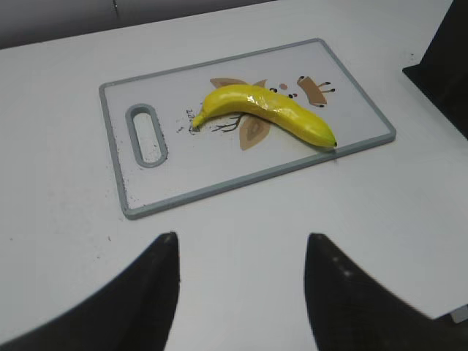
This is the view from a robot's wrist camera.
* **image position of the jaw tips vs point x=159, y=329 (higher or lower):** higher
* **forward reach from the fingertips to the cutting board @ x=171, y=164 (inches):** 13
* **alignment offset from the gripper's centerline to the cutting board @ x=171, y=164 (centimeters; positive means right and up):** [-9, -9]
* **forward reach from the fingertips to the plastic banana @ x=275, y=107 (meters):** 0.36
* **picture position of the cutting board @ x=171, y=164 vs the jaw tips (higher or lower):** higher
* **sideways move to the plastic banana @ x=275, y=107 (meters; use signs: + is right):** 0.05
